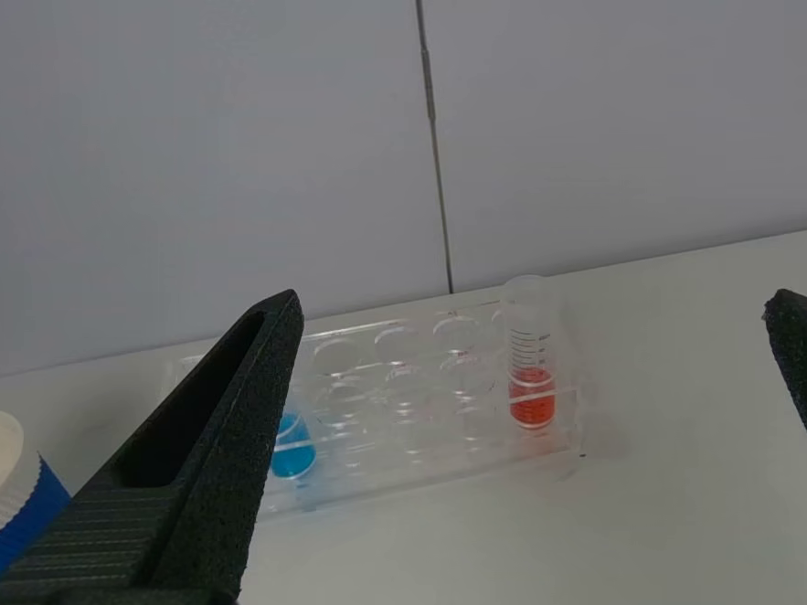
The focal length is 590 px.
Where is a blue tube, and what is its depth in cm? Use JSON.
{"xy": [292, 449], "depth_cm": 35.6}
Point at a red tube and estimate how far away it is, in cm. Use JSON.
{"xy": [531, 366], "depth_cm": 32.2}
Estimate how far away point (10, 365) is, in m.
0.469
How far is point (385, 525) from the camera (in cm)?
36.5
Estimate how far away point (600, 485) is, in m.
0.378
